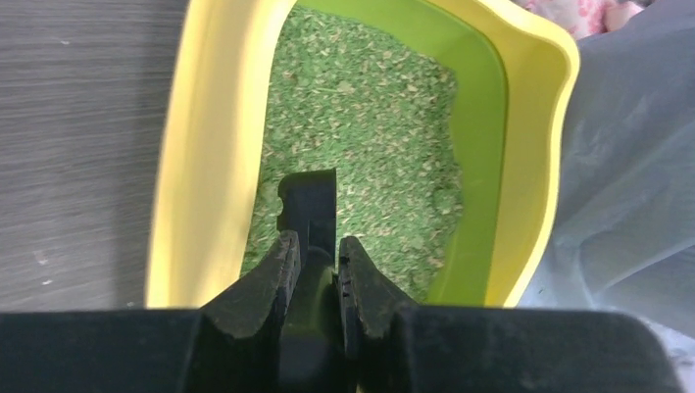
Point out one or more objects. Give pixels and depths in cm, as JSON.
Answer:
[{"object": "litter", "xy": [369, 139], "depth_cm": 37.7}, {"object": "scoop handle", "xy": [310, 208], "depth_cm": 18.2}]

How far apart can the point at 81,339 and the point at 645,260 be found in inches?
13.08

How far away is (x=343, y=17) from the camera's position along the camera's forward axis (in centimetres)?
34.3

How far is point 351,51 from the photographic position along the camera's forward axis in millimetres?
360

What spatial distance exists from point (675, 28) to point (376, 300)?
31.9cm

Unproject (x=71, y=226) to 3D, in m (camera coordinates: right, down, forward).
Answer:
(-0.189, 0.021, 0.277)

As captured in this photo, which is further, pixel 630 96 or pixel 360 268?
pixel 630 96

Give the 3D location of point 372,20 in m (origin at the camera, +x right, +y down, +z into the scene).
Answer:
(0.021, -0.145, 0.348)

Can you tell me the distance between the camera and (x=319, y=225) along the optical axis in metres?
0.177

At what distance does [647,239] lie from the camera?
28.1 cm

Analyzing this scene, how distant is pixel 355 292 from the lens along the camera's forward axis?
0.090 metres

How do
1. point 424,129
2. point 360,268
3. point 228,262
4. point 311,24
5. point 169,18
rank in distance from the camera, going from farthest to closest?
point 424,129 > point 311,24 > point 169,18 > point 228,262 > point 360,268

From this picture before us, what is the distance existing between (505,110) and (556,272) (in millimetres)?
141

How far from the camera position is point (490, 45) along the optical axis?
0.357 metres

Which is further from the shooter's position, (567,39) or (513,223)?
(513,223)

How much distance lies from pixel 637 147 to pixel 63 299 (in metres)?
0.396

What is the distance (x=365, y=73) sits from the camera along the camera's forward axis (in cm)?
37.5

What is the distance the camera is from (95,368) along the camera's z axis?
3.1cm
